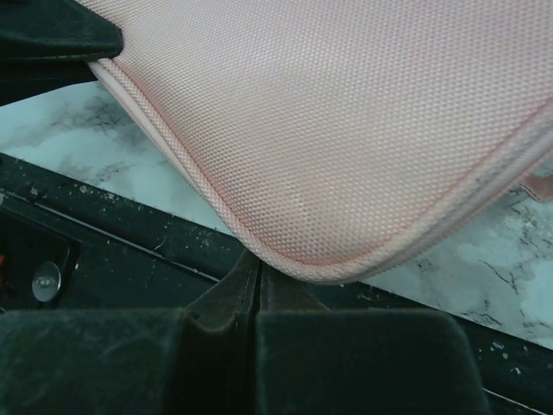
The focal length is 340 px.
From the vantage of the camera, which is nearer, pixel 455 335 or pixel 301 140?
pixel 455 335

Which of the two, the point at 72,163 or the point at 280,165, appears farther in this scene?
the point at 72,163

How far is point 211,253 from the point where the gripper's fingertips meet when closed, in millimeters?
82

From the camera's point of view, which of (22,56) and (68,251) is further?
(68,251)

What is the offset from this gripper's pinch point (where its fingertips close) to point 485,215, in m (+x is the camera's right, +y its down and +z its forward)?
(0.109, -0.016, 0.019)

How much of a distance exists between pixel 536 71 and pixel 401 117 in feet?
0.11

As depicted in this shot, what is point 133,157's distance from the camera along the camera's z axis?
0.837 ft

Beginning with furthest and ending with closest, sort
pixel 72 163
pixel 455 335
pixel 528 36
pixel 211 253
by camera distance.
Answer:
pixel 72 163 → pixel 211 253 → pixel 528 36 → pixel 455 335

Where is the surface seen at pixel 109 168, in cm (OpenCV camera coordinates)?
(-13.2, -3.2, 26.2)

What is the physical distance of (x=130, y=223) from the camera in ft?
0.82

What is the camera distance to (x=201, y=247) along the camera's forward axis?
224 millimetres

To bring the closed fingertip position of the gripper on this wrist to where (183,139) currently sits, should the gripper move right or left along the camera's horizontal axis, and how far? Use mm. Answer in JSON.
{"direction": "left", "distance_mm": 29}

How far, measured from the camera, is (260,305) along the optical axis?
8.4 centimetres

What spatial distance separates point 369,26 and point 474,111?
1.69 inches

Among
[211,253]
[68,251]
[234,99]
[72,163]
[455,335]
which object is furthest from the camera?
[72,163]

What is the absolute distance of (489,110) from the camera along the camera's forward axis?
0.09 metres

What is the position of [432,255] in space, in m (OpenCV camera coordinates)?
(0.079, 0.024, 0.174)

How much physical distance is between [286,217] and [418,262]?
0.10 meters

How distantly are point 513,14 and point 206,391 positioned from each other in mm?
116

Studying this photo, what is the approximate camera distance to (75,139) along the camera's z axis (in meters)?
0.28

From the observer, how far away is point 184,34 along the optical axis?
0.13 meters

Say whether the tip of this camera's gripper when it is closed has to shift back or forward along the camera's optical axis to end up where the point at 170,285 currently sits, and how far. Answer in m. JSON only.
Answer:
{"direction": "forward", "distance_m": 0.078}

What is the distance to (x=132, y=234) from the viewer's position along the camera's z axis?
247 millimetres

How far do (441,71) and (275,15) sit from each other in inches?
2.38

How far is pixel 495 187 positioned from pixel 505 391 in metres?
0.13

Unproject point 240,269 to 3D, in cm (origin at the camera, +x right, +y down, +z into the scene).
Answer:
(-1.3, 2.0, 11.3)

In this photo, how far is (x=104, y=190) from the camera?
0.878 ft
